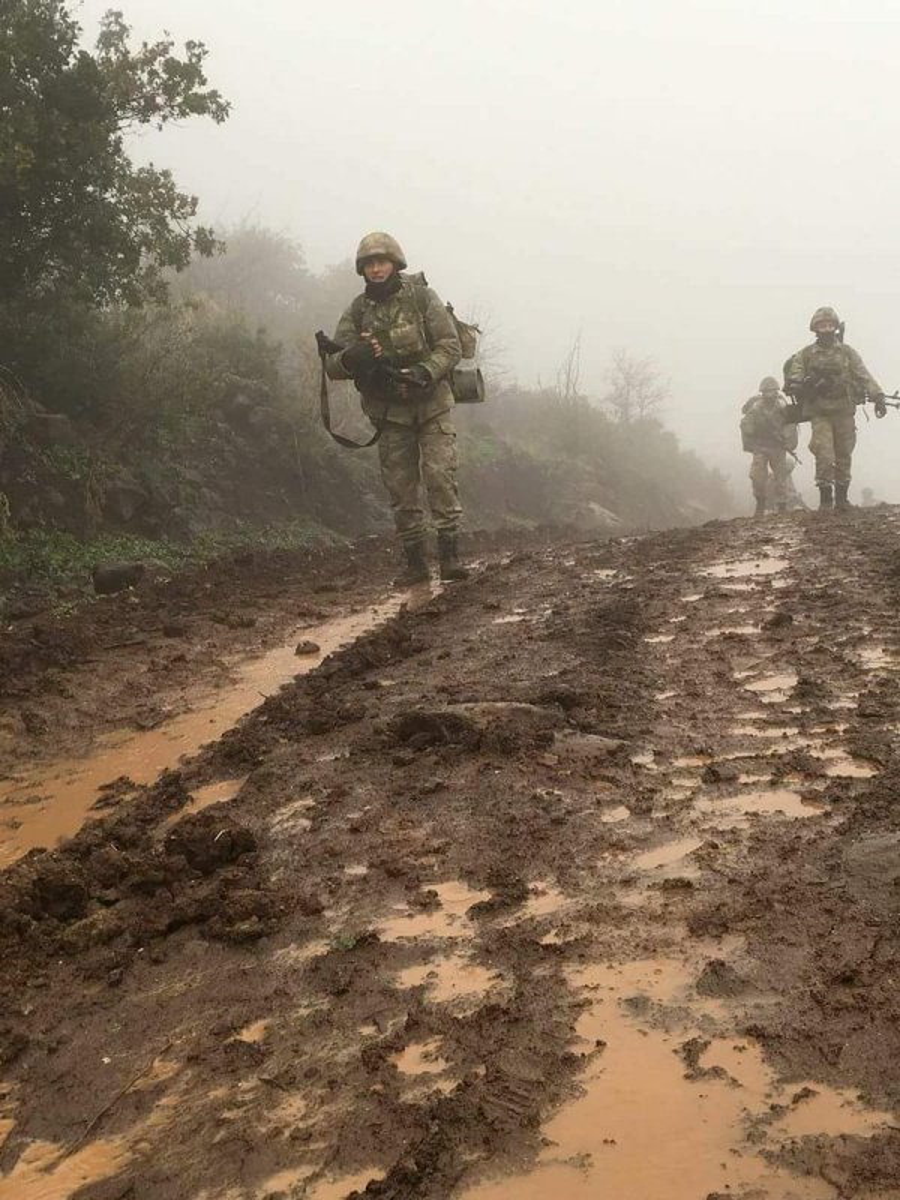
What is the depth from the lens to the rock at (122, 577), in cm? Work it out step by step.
Edge pixels: (92, 581), (145, 575)
Physical size parallel to the image plane ≈ 38.2 cm
Apparent size = √((145 - 92)² + (581 - 575)²) = 53 px
Focal length ≈ 1070 px
Depth = focal length · physical size / apparent size = 1070 · 38.2 / 53 = 771.2 cm
